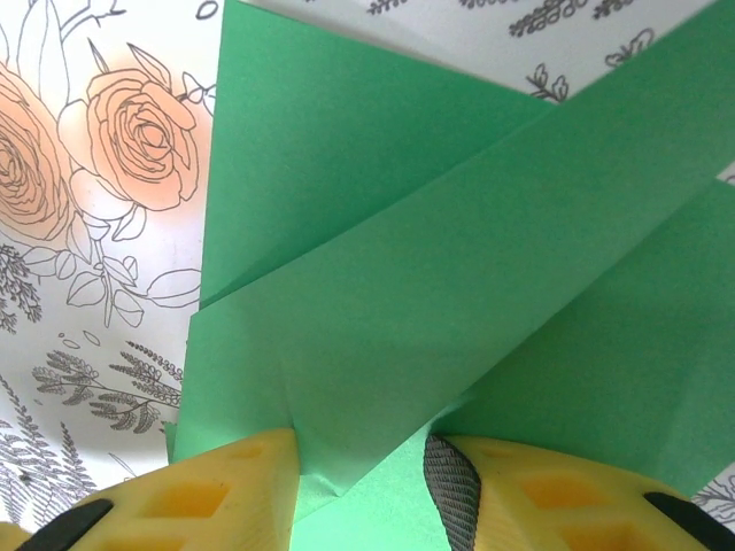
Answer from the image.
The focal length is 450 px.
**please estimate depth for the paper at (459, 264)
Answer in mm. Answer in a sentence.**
The estimated depth of the paper at (459, 264) from the camera is 67 mm.

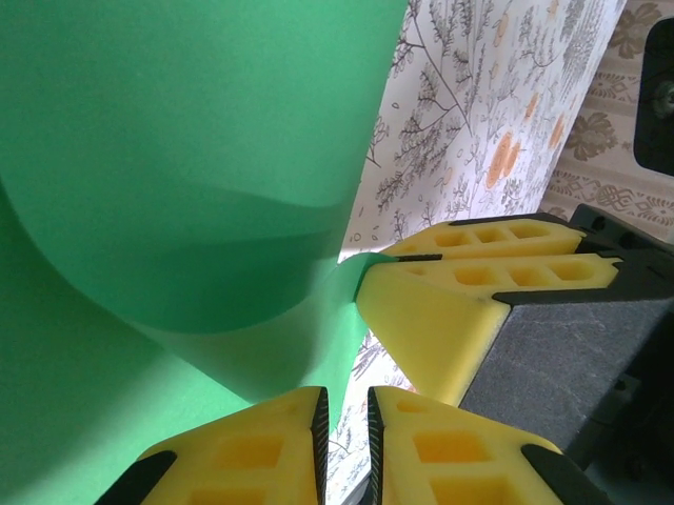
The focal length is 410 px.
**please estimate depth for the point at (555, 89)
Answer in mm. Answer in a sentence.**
The estimated depth of the point at (555, 89) from the camera is 344 mm.

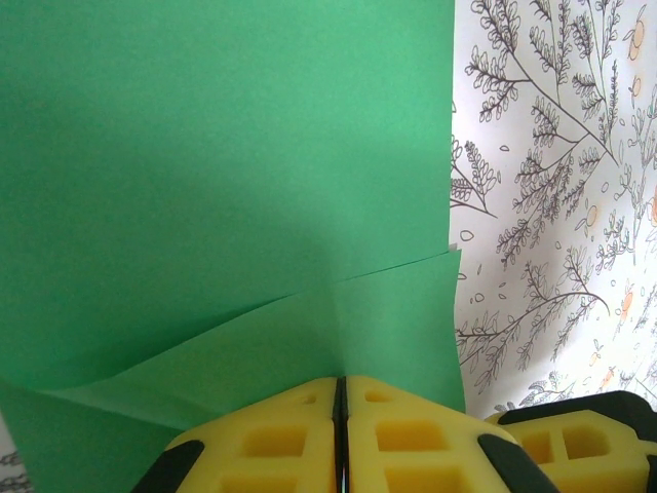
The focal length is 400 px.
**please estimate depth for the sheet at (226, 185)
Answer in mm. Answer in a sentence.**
The estimated depth of the sheet at (226, 185) from the camera is 66 mm.

